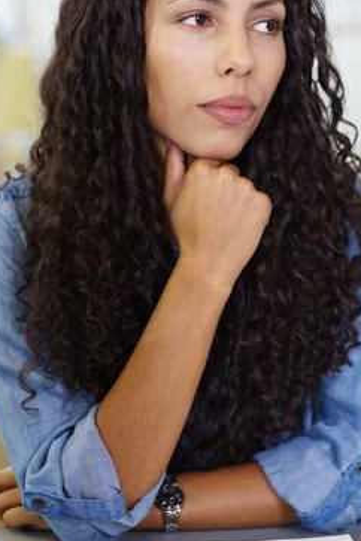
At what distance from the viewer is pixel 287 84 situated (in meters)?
1.37

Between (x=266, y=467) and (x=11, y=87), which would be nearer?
(x=266, y=467)

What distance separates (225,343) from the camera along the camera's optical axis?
1.34 metres

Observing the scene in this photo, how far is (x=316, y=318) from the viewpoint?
4.36 feet

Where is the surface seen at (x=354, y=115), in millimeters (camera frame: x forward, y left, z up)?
(4158, -632, 564)

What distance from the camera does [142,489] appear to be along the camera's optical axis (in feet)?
3.81

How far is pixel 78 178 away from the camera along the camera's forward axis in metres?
1.29

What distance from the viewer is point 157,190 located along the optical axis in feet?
4.36

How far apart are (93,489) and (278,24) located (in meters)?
0.54

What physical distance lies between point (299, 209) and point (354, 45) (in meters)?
2.86

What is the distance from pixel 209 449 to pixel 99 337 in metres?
0.20

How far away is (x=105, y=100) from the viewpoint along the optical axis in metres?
1.29

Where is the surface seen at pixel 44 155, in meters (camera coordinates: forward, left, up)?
(1.34, 0.16, 0.13)

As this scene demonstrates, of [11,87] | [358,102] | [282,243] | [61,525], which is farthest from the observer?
[11,87]

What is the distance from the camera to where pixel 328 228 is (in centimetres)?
136

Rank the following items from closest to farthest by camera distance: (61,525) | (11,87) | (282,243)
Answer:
(61,525) < (282,243) < (11,87)

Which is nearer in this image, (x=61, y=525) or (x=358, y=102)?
(x=61, y=525)

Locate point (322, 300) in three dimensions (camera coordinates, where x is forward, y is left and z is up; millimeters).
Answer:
(1343, -166, -35)

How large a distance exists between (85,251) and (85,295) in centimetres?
5

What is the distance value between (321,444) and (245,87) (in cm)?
40

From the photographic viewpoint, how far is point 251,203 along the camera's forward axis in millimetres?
1269

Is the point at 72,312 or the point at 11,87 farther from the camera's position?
the point at 11,87

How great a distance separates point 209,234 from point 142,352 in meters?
0.15
